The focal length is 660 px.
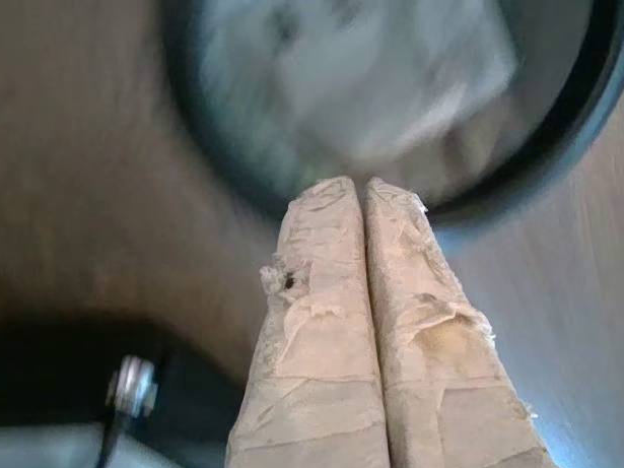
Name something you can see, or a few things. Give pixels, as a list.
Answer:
- bin (619, 63)
- bag (359, 44)

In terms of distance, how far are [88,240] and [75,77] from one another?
0.494 ft

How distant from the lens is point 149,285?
0.635 m

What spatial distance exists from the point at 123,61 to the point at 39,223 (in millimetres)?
166

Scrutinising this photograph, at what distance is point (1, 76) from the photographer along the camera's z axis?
518 mm

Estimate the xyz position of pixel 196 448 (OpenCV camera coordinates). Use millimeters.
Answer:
(-90, 166, 502)

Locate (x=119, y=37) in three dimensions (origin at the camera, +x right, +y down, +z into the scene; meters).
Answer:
(-0.157, -0.160, 0.526)

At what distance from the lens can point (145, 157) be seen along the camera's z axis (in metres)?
0.576

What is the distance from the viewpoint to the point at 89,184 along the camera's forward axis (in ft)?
1.885

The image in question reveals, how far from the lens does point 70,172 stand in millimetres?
565

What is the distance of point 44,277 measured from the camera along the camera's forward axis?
23.82 inches

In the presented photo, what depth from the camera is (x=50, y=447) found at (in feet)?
1.481

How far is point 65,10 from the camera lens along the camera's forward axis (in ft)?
1.667
